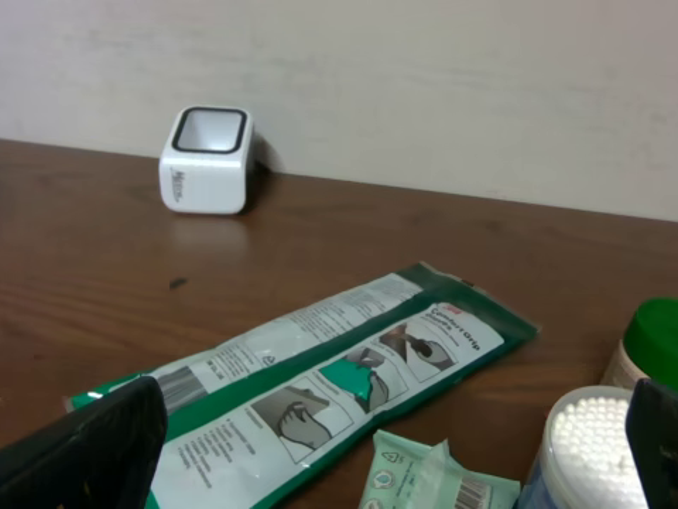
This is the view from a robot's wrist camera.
Along where the gripper points, the separation between its tips and the sachet at (441, 482) is 3.7 inches.
Relative to the gripper, the sachet at (441, 482) is on the right.
